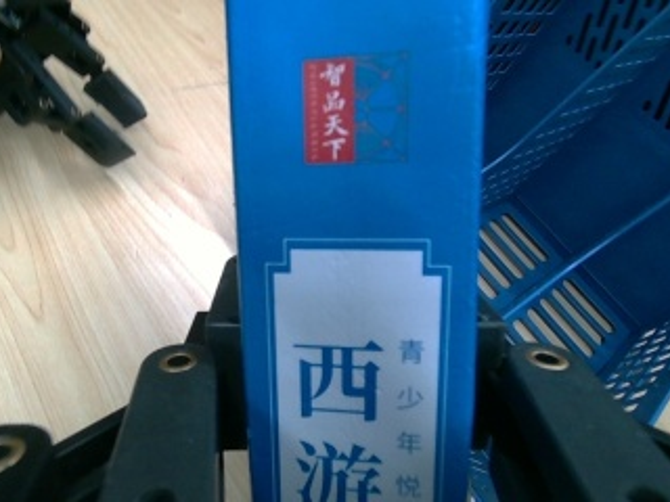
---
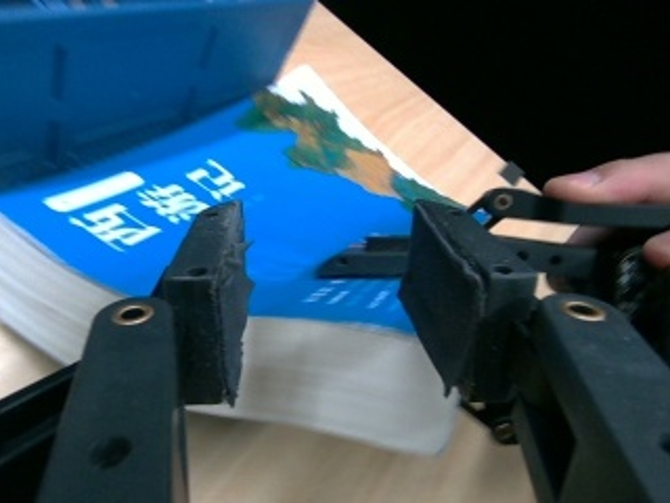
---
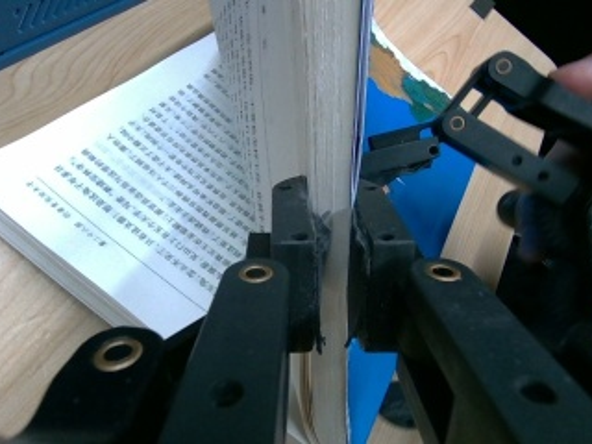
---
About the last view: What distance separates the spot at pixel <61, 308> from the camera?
16.4 cm
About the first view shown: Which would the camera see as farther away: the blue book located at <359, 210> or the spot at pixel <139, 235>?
the spot at pixel <139, 235>
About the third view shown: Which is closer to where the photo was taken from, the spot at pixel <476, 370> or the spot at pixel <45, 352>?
the spot at pixel <476, 370>
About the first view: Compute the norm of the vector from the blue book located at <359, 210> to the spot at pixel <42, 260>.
25.6 cm
